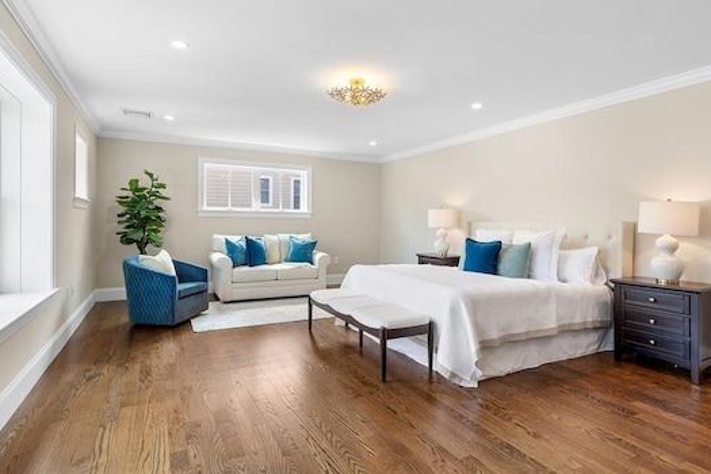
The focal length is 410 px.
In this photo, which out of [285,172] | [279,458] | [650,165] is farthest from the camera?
[285,172]

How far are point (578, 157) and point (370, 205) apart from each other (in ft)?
13.6

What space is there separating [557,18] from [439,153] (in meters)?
3.83

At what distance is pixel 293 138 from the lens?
6.14 meters

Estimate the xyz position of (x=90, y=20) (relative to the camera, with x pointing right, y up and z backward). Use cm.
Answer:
(-173, 141, -262)

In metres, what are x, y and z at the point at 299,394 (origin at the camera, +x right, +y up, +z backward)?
(-0.37, -1.05, -2.79)

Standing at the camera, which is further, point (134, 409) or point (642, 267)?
point (642, 267)

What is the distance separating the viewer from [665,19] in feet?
8.08

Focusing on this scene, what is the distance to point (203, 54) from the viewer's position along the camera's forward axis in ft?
10.2

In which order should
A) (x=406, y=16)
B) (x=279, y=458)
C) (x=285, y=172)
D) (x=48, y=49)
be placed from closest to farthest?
(x=279, y=458)
(x=406, y=16)
(x=48, y=49)
(x=285, y=172)

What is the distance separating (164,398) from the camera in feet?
8.94

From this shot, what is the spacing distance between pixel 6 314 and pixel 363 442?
7.49 ft

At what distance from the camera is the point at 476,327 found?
10.1 feet

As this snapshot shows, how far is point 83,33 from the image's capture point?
9.15 ft

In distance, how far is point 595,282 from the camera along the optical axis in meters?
3.83

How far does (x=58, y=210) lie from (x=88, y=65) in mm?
1240

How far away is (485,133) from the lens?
539 centimetres

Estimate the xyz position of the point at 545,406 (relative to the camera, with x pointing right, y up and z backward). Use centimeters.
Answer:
(122, -108, -263)

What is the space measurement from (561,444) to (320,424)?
131 cm

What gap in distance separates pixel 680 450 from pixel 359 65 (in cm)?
321

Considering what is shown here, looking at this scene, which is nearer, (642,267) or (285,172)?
(642,267)

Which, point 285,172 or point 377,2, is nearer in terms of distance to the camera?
point 377,2

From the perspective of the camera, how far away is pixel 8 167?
9.95 feet
